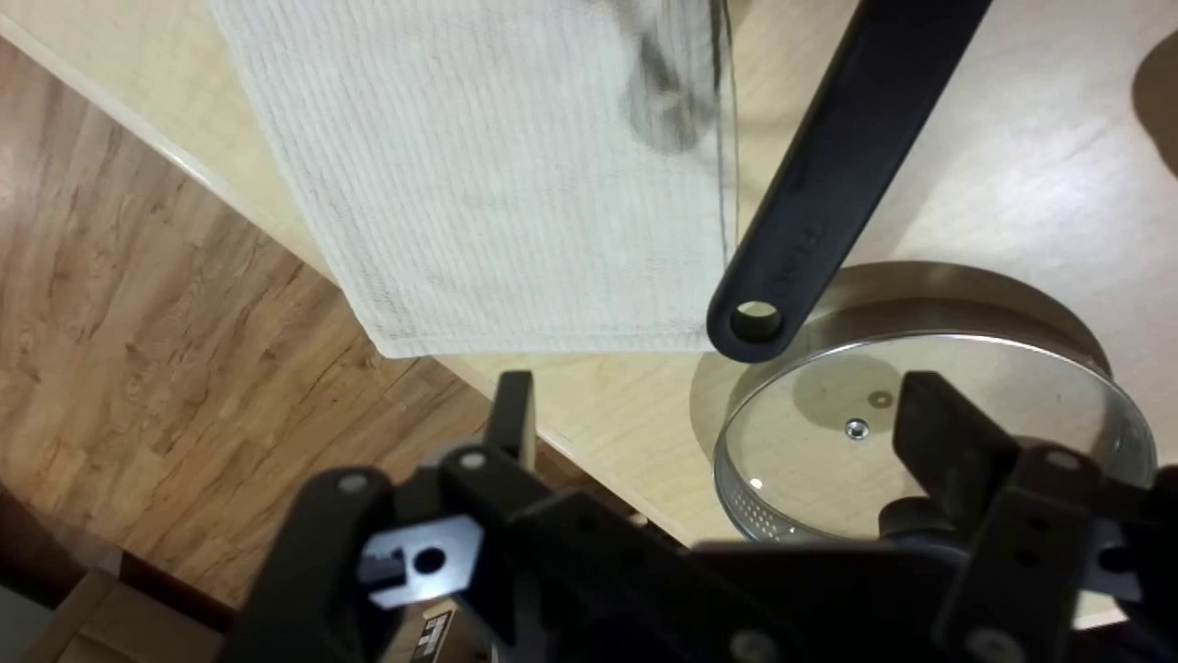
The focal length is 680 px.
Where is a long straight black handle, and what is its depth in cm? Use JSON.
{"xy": [906, 40], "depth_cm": 18.5}
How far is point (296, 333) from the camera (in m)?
1.548
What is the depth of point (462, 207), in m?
0.328
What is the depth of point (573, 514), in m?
0.095
